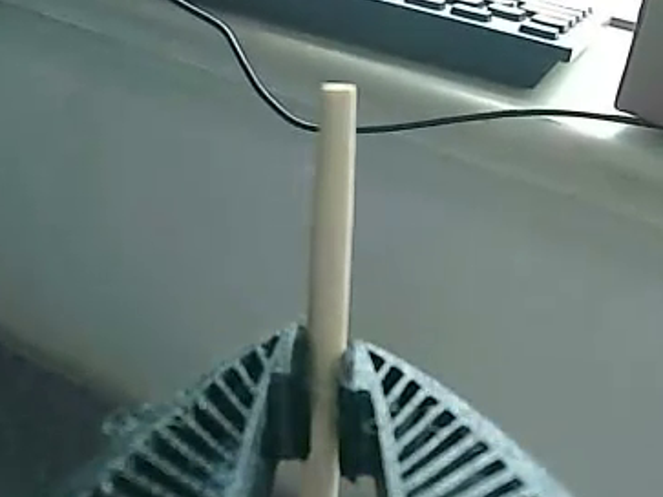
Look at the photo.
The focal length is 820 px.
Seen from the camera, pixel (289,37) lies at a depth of thirty-five centimetres.
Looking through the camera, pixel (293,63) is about thirty-four centimetres away.
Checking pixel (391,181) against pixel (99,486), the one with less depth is pixel (99,486).
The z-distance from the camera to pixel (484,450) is ten centimetres.
